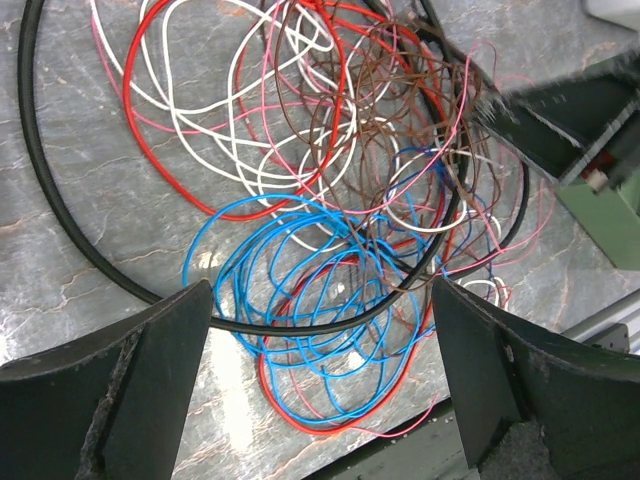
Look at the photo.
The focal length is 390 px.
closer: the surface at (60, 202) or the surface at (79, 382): the surface at (79, 382)
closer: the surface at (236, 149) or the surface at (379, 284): the surface at (236, 149)
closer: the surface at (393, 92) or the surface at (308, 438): the surface at (308, 438)
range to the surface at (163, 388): 10.6 centimetres
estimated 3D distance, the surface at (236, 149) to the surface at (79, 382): 17.5 centimetres
